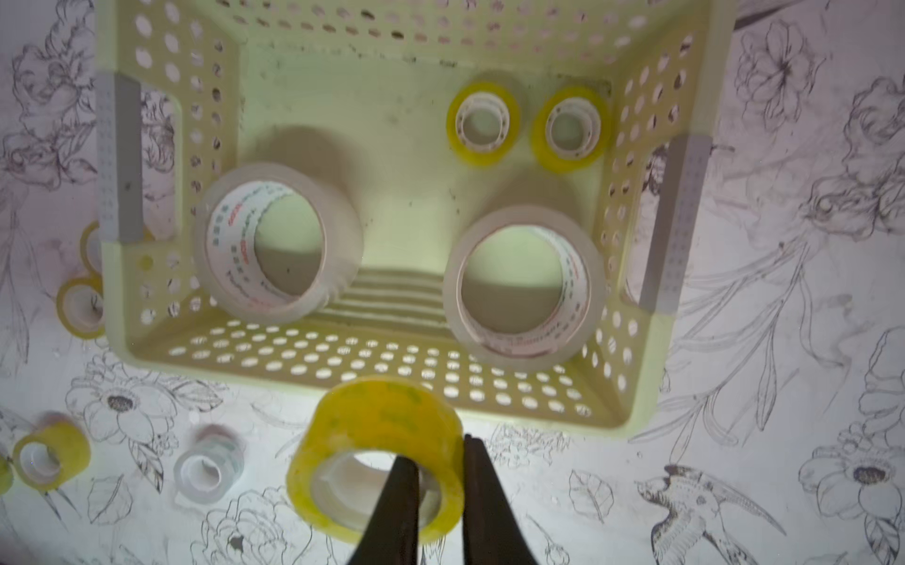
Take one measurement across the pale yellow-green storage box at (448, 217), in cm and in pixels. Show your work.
Actual size: about 29.8 cm
Edge pixels: (100, 217), (695, 217)
Size in the image = 695 - 100 = 595 px
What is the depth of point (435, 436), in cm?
7.9
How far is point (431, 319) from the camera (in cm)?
24.7
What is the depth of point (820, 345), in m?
0.235
